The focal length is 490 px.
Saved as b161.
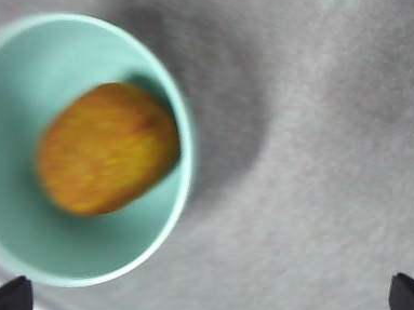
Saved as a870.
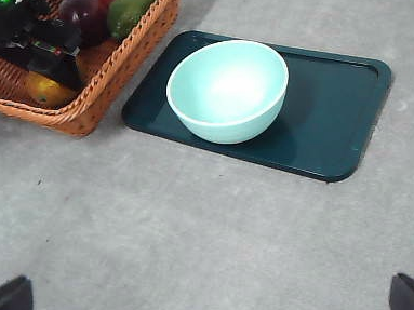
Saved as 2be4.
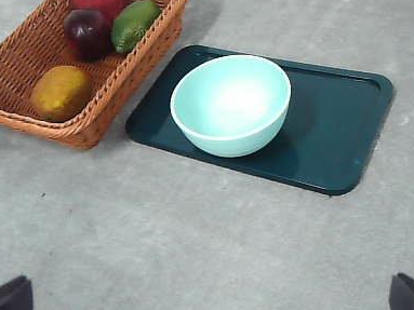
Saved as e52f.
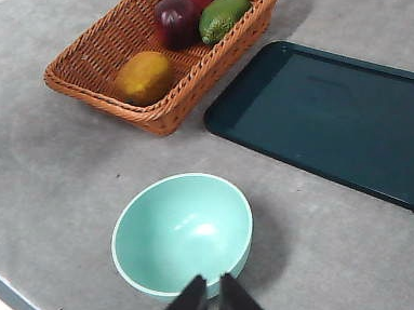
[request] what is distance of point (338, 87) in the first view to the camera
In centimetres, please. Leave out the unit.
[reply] 23.2
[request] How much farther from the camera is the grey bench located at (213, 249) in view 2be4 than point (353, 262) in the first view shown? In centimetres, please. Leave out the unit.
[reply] 20.5
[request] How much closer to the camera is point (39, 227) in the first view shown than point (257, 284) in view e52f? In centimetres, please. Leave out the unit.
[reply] 16.2
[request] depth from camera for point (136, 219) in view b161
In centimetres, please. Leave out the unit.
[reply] 25.4
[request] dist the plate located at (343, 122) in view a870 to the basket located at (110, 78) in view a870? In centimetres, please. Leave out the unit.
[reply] 24.7
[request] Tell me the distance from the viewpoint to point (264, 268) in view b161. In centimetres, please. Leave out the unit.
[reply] 25.0
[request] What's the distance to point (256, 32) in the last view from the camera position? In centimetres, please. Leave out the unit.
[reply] 61.8
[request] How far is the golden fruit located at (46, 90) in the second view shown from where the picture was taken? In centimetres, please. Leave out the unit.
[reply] 54.3
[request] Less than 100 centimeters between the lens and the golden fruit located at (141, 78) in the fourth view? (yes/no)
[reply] Yes
